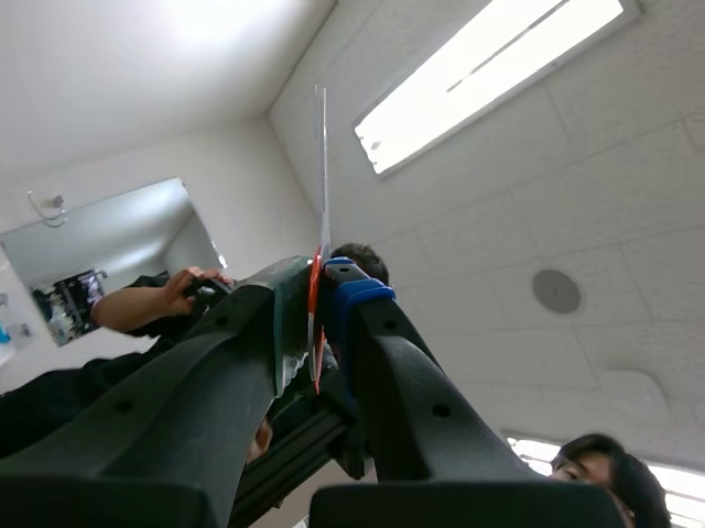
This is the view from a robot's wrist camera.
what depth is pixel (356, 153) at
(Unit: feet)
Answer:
7.2 ft
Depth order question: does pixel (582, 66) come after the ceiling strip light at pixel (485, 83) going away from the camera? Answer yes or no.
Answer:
no
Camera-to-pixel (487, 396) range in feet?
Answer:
7.2 ft
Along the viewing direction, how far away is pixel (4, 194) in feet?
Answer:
6.7 ft
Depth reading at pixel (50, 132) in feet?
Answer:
6.0 ft
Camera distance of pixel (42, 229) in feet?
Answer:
7.1 ft
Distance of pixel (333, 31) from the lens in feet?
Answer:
6.4 ft
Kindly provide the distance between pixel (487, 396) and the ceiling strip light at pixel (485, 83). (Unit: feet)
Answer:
5.0 ft
